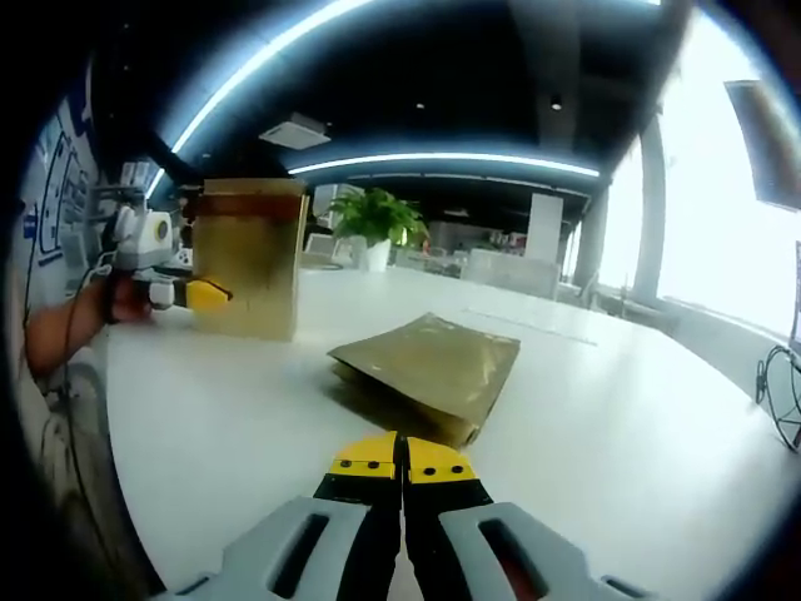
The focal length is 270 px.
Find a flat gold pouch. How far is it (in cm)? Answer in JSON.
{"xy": [428, 364], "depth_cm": 20.6}
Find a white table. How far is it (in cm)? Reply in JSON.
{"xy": [600, 438], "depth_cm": 15.0}
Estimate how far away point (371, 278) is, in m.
0.81
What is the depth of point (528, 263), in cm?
113.6
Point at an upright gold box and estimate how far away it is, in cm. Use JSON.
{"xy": [255, 256], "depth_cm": 22.8}
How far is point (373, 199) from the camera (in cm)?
86.7
